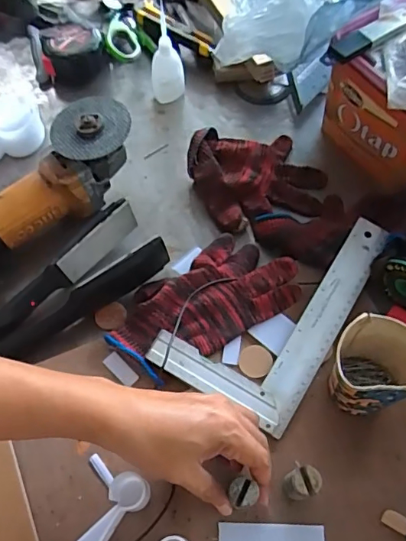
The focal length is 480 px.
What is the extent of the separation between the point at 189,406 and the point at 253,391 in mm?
100

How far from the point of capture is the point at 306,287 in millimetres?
510

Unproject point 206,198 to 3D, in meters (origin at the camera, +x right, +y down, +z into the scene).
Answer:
(0.004, -0.081, 0.582)

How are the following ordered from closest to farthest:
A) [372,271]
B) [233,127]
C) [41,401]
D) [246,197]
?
[41,401] → [372,271] → [246,197] → [233,127]

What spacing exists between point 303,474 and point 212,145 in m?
0.41

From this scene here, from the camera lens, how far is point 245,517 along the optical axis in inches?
15.81

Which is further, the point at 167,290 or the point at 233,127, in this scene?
the point at 233,127

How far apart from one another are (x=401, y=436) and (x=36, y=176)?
461 millimetres

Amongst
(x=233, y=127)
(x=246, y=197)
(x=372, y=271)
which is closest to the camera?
(x=372, y=271)

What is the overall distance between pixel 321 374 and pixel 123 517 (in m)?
0.23

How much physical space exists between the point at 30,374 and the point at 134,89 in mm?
470

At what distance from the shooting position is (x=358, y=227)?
53.1cm

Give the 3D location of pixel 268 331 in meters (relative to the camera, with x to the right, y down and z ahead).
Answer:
(0.067, 0.064, 0.486)

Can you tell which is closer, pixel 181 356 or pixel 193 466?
pixel 193 466

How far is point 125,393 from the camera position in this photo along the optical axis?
36.7cm

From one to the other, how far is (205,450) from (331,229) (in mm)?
290

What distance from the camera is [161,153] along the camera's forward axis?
2.097ft

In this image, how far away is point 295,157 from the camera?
640 millimetres

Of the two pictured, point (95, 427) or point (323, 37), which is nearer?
point (95, 427)

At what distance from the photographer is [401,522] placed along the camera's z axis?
0.40m

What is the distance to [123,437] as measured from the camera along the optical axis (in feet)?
1.13

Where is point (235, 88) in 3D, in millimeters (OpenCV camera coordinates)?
(45, -245, 700)

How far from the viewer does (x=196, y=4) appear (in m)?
0.75
